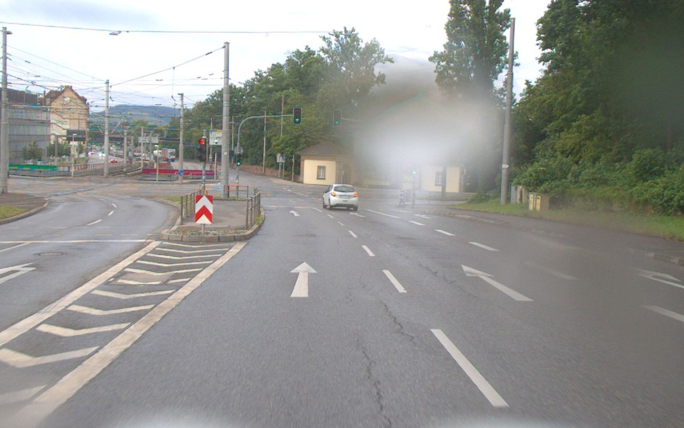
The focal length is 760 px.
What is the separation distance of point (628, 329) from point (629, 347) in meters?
1.08

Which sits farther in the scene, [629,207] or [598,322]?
[629,207]

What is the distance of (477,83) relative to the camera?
55.6 metres

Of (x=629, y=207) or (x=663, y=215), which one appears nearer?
(x=663, y=215)

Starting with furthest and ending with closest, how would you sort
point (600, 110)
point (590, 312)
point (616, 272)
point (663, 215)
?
1. point (600, 110)
2. point (663, 215)
3. point (616, 272)
4. point (590, 312)

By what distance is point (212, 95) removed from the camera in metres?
52.4

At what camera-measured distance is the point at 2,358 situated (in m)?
6.81

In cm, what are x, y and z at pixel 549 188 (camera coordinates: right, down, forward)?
(1022, -118, 3739)

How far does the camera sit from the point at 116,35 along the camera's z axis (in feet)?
143

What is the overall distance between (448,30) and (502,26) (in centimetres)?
404

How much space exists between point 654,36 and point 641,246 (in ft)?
54.8

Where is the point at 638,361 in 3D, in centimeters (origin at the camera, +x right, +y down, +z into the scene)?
(274, 129, 707)

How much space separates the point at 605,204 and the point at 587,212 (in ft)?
4.13

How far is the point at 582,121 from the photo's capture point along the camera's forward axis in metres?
45.4

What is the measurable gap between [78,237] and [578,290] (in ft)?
49.6

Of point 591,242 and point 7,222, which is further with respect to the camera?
point 7,222

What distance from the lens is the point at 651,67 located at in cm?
3576

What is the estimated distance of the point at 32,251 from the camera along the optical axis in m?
17.4

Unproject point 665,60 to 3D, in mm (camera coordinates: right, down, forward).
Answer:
(14581, -6595, 34121)

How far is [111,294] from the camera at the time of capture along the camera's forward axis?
10908 mm

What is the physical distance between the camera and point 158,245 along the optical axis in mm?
20128

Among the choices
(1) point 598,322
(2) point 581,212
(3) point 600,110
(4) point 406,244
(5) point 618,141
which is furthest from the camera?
(3) point 600,110

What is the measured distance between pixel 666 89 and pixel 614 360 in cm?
2840
